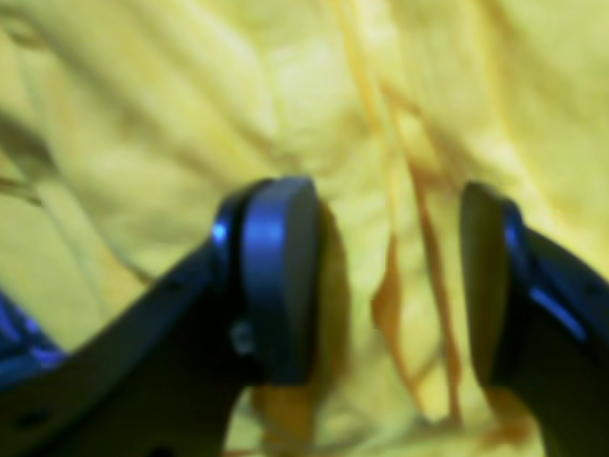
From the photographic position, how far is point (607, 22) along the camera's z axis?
0.278 feet

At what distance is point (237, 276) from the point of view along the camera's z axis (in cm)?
8.6

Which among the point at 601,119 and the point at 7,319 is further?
the point at 7,319

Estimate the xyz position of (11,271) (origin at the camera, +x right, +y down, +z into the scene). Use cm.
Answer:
(-8.7, 1.3, 16.5)

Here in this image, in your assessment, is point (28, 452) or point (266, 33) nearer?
point (28, 452)

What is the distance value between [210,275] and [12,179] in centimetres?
10.6

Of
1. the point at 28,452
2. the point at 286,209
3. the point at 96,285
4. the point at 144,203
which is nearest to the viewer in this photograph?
the point at 28,452

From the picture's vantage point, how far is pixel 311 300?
3.83 inches

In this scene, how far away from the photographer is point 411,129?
101mm

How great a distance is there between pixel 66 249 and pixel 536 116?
0.13 meters

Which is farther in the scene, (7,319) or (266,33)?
(7,319)

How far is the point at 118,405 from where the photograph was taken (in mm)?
65

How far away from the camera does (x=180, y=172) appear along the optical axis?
10.9 centimetres

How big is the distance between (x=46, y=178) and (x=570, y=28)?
13.8 centimetres

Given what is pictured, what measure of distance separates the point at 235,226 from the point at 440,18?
6.1 centimetres

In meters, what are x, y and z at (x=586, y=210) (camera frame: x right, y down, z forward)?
(0.059, -0.004, 0.094)

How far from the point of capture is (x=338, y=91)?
0.322 feet

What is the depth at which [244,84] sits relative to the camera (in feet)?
0.34

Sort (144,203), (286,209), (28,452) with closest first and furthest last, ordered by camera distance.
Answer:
(28,452) → (286,209) → (144,203)

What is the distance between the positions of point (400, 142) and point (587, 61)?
1.53 inches

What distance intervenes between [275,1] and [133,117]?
39 mm

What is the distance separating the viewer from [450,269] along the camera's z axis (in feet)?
0.33

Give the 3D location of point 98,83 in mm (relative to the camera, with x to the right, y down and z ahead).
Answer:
(-42, -30, 113)
